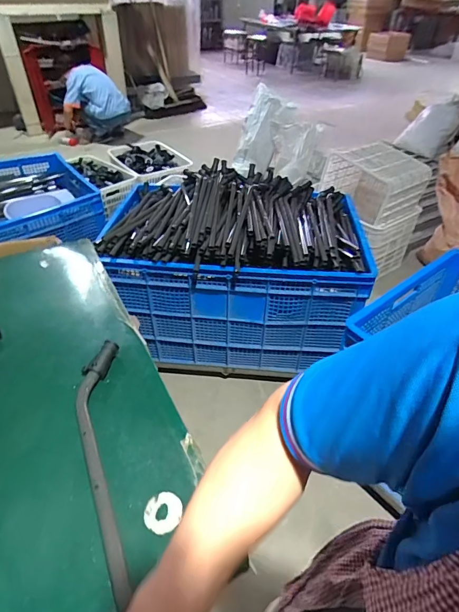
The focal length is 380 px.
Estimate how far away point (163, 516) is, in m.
0.468
